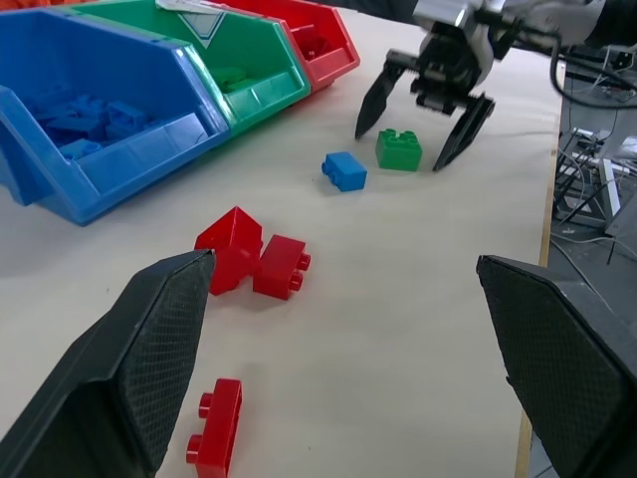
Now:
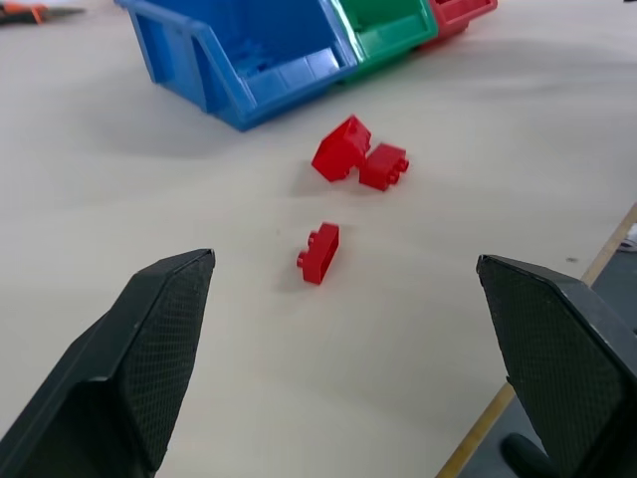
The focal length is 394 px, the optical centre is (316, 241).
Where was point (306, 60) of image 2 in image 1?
[164, 130]
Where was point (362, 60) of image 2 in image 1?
[234, 124]
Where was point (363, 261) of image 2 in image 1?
[281, 424]
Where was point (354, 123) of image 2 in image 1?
[240, 218]
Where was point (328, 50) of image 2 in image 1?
[193, 116]
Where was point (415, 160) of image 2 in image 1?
[316, 249]
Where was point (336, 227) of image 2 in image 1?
[237, 381]
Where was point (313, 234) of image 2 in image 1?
[206, 398]
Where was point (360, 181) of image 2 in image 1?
[255, 290]
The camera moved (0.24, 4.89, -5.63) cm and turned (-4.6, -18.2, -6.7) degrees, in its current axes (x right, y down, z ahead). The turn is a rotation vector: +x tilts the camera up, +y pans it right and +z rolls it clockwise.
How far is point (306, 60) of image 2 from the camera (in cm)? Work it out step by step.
Match in image 1: (164, 130)
Lens distortion: small
With the camera's turn undone = (164, 130) rotated by (4.6, 18.2, 6.7) degrees = (309, 94)
Disparity in y = 94 - 60 = 34 px
Pixels from centre = 94 - 241 = -147 px
Depth = (focal length * move down - pixels from centre * move ahead) / disparity = (394 * 4.89 - (-147) * (-5.63)) / 34 = (1926.66 - 827.61) / 34 = 1099.05 / 34 = 32.3 cm
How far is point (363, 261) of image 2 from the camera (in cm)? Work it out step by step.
Match in image 1: (281, 424)
Lens distortion: small
With the camera's turn undone = (281, 424) rotated by (4.6, 18.2, 6.7) degrees = (387, 391)
Disparity in y = 391 - 261 = 130 px
Pixels from centre = 391 - 241 = 150 px
Depth = (focal length * move down - pixels from centre * move ahead) / disparity = (394 * 4.89 - 150 * (-5.63)) / 130 = (1926.66 - (-844.5)) / 130 = 2771.16 / 130 = 21.3 cm
